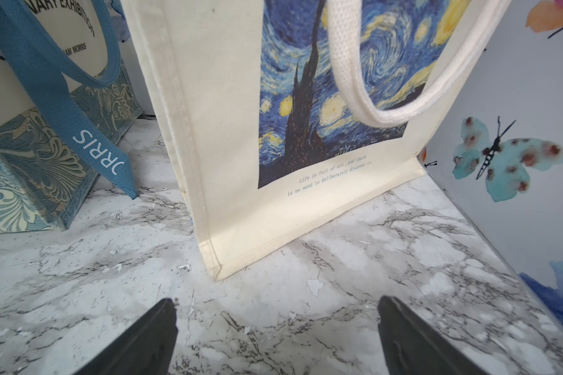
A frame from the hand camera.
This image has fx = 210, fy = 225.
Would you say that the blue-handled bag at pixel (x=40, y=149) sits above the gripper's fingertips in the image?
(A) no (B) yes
B
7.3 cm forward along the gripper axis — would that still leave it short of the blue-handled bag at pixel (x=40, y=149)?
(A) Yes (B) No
A
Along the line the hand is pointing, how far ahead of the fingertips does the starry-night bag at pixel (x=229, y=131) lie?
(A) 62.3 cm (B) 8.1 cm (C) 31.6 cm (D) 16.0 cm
B
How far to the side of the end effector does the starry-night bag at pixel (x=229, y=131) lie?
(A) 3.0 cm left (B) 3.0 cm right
A
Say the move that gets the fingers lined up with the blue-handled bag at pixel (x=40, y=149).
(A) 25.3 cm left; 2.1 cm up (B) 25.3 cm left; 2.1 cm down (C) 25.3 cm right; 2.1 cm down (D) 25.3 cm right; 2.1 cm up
A
